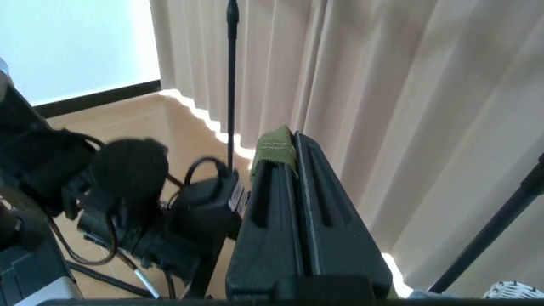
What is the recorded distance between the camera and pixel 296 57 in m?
0.912

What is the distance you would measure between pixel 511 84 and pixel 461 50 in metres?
0.125

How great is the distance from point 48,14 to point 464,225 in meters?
2.025

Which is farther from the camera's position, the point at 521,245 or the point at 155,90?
the point at 155,90

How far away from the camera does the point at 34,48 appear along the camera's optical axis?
1445mm

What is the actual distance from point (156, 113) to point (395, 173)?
1.378 meters

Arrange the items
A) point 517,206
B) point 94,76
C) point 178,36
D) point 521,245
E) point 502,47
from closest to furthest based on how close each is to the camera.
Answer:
point 517,206, point 502,47, point 521,245, point 178,36, point 94,76

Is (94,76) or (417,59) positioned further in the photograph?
(94,76)

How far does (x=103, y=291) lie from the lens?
895 mm

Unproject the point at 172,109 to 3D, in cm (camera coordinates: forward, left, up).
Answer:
(171.1, 60.6, 27.6)

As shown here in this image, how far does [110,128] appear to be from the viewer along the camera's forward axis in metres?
1.559

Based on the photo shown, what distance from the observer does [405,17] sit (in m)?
0.648

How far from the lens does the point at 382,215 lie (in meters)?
0.994

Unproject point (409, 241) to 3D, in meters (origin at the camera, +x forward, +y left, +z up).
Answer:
(0.956, -0.480, -0.304)

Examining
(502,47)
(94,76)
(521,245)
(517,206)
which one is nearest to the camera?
(517,206)

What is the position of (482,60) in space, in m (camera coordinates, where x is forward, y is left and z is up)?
(0.597, -0.460, 0.203)

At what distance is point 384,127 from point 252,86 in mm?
575

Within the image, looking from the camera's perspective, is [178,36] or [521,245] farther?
[178,36]

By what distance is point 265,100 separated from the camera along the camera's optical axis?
3.565ft

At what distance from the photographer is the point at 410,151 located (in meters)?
0.815

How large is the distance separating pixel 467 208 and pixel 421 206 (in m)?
0.117

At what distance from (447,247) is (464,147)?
369 millimetres

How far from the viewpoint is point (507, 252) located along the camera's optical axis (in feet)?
1.998
